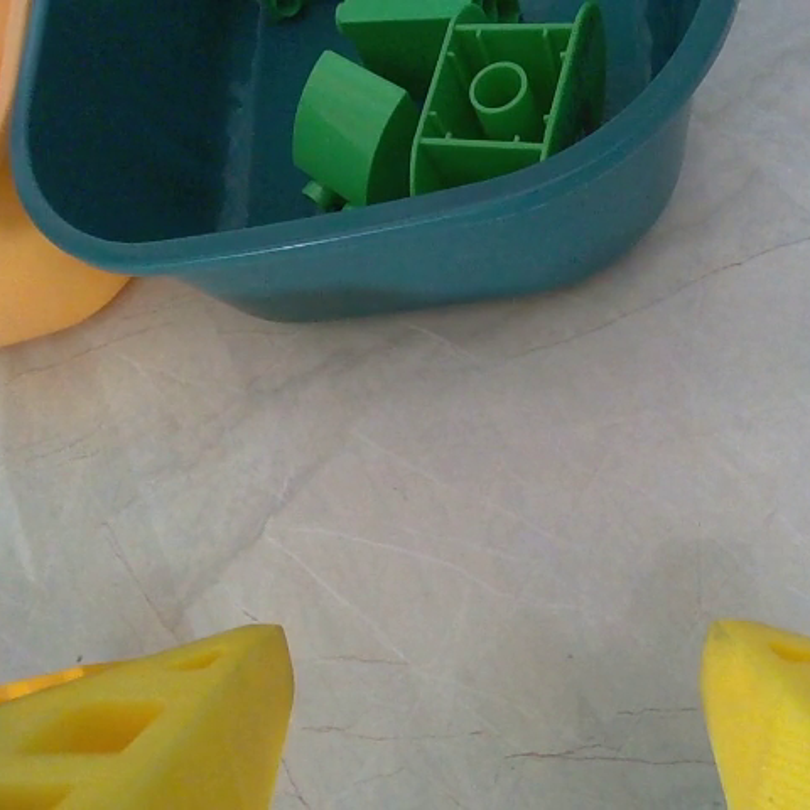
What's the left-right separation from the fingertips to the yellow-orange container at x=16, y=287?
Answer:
5.3 in left
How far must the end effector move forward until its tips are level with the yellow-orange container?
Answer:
4.5 in
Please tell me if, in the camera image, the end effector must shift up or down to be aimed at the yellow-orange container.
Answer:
Up
